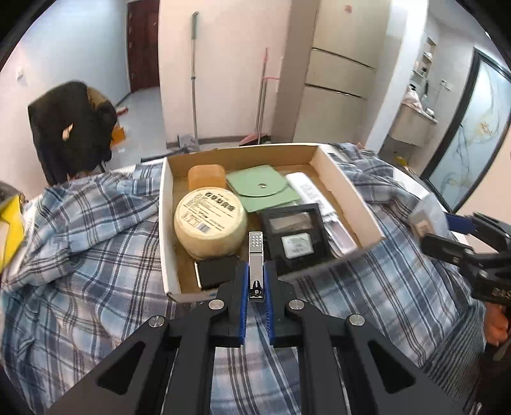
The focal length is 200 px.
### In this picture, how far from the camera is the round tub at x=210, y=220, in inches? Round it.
7 inches

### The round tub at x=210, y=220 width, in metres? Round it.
0.07 metres

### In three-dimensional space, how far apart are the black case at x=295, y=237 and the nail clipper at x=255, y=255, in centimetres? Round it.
7 centimetres

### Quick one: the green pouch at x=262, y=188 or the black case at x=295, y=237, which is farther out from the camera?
The green pouch

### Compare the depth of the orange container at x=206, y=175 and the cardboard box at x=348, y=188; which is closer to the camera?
The orange container

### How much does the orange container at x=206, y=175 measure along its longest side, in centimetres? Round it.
4 centimetres

